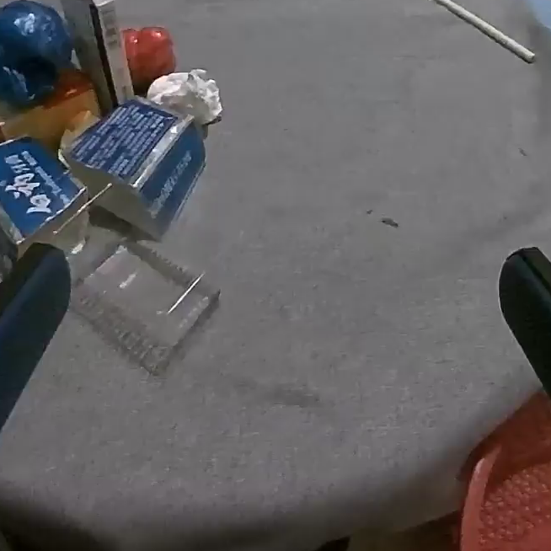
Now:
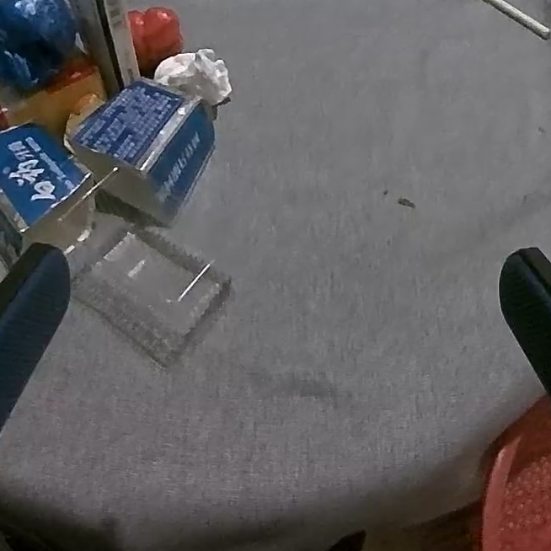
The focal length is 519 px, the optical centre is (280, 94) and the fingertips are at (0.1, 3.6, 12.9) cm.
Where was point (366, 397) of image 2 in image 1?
[347, 406]
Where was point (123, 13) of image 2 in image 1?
[118, 32]
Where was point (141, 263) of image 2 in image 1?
[133, 276]
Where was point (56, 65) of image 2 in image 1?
[52, 81]
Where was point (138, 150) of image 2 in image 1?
[132, 167]
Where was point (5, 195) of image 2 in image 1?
[1, 206]
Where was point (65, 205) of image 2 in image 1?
[60, 219]
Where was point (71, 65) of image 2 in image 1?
[66, 81]
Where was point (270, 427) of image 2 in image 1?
[255, 434]
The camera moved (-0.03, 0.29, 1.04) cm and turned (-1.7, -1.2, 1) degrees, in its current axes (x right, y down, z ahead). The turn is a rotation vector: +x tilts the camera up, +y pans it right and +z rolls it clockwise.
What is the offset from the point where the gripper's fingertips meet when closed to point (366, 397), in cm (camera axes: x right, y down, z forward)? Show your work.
Same point in image 1: (347, 406)
Lens distortion: too large to triangulate
Estimated depth ≈ 20.3 cm
Right of the camera ≈ 3.8 cm
Down from the camera ≈ 13.6 cm
Offset = (right, down, depth) − fingertips = (3.8, 13.6, 20.3) − (0.1, 3.6, 12.9) = (3.7, 10.0, 7.4) cm
Is that point where the fingertips would close? no
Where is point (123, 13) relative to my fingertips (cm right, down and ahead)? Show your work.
Same point in image 1: (118, 32)
Lens distortion: small
With the camera's turn undone = (118, 32) rotated by (1.7, 1.2, -1) degrees = (128, 20)
Shift in y = 20 − 13 = 7 px, too small to triangulate
Estimated depth ≈ 33.7 cm
Right of the camera ≈ -10.7 cm
Down from the camera ≈ -5.5 cm
Offset = (right, down, depth) − fingertips = (-10.7, -5.5, 33.7) − (0.1, 3.6, 12.9) = (-10.8, -9.1, 20.8) cm
Is that point where the fingertips would close? no
